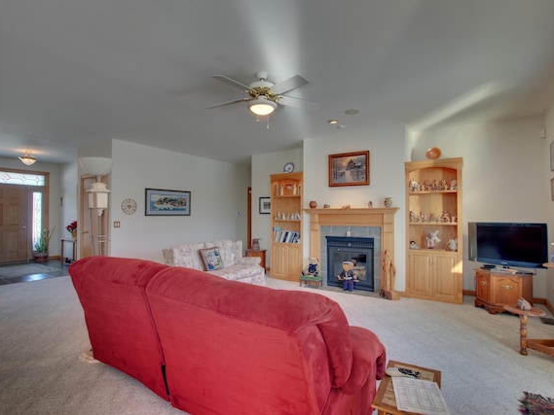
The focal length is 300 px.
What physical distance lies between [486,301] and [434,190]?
1720 millimetres

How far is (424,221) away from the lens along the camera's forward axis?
15.6 feet

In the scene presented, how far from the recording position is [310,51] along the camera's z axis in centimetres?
257

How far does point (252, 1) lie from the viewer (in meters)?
1.97

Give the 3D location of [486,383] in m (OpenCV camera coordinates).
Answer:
(1.60, 1.35, 2.25)

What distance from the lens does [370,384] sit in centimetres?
171

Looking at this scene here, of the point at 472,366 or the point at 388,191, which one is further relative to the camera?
the point at 388,191

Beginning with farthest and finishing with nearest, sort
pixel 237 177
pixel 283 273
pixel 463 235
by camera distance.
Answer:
pixel 237 177
pixel 283 273
pixel 463 235

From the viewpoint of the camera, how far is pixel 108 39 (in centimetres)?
243

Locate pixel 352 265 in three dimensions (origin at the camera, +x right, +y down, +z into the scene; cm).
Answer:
(130, 100, 505)

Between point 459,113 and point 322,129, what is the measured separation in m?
1.96

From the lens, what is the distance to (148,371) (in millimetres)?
2100

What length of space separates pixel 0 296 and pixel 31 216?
4378 millimetres

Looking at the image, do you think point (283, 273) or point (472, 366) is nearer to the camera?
point (472, 366)

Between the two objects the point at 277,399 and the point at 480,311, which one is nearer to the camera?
the point at 277,399

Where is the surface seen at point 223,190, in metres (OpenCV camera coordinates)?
(-1.41, -0.43, 7.89)

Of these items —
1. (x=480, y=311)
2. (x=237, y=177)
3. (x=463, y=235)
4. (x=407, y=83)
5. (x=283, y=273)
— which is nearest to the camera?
(x=407, y=83)

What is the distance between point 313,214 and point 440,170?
7.22 feet

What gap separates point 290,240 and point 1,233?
7.48 m

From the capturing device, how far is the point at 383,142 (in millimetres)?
4834

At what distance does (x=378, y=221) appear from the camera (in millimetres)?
4840

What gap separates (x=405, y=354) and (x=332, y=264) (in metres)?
2.64

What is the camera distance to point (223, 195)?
7880mm
